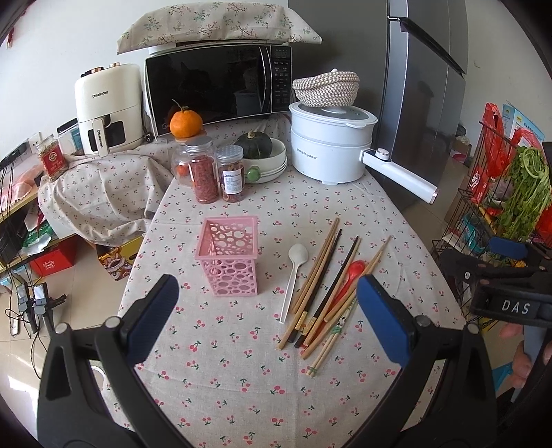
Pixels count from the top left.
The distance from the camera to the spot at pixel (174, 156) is 51.1 centimetres.
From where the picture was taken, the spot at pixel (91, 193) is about 49.2 centimetres away.
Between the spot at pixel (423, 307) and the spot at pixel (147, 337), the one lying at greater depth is the spot at pixel (423, 307).
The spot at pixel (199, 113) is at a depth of 54.8 centimetres.
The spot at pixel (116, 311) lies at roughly 55.3 centimetres from the camera.
